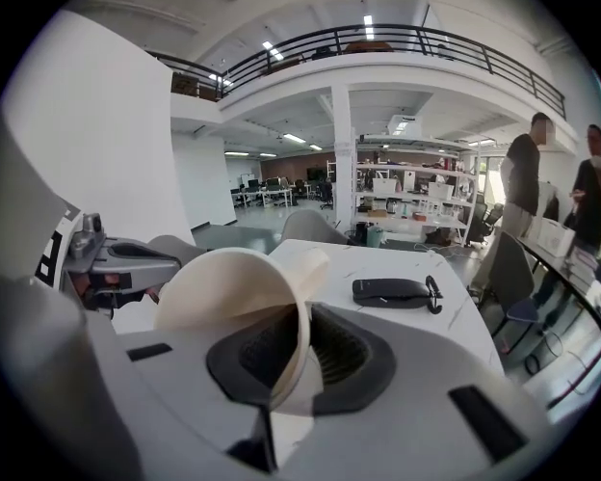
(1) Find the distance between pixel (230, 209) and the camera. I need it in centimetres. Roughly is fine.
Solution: About 452 cm.
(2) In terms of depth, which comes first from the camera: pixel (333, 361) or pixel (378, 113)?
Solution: Pixel (333, 361).
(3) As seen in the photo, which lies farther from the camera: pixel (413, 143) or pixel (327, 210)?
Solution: Pixel (327, 210).
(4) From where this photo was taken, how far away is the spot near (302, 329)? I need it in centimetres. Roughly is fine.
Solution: About 8 cm.
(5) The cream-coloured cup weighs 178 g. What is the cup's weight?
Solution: 178 g
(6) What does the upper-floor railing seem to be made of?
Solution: Black metal
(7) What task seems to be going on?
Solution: A gripper is holding a cream-coloured cup by its rim above a white table.
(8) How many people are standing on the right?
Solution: Two people
